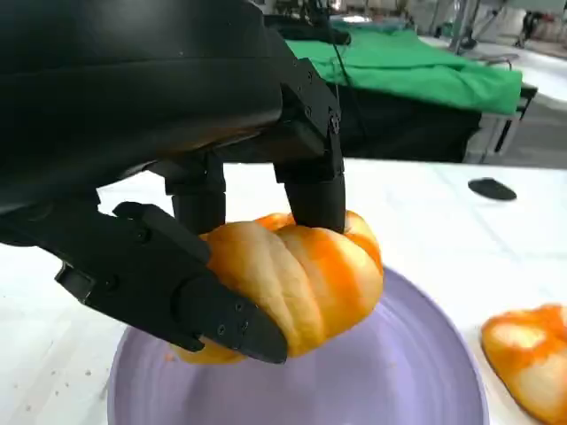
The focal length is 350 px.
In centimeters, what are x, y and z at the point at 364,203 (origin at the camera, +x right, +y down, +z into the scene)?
(8.6, -1.2, 39.4)

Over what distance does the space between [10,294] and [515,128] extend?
768mm

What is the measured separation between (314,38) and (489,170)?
0.560 m

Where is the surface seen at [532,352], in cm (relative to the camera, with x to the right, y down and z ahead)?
(13.8, 7.9, 19.4)

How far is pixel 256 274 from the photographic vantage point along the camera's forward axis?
111 mm

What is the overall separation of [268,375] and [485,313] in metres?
0.171

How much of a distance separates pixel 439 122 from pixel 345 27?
576 millimetres

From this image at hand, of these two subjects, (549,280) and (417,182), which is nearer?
(549,280)

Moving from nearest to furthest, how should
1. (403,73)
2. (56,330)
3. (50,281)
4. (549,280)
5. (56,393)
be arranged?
1. (56,393)
2. (56,330)
3. (50,281)
4. (549,280)
5. (403,73)

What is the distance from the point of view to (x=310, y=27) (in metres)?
0.913

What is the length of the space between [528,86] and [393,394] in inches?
25.33

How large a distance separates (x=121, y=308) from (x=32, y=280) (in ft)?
0.784

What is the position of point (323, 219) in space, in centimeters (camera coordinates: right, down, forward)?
(1.4, 0.2, 14.2)

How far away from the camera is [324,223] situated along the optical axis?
142mm

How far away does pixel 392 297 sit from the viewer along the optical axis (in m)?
0.245

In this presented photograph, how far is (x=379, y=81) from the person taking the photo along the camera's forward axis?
1.996ft

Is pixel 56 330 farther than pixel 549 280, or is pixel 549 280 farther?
pixel 549 280

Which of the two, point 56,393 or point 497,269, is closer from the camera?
point 56,393

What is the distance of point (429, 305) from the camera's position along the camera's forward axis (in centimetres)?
22.7

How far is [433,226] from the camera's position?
362mm

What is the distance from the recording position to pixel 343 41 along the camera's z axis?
84.3cm

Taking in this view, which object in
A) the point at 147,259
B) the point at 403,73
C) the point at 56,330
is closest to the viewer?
the point at 147,259

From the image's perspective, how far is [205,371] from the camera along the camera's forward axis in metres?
0.203
